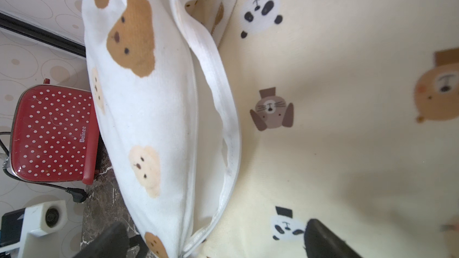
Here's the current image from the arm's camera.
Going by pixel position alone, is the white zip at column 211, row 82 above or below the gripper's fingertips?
above
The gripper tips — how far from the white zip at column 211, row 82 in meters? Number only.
0.077
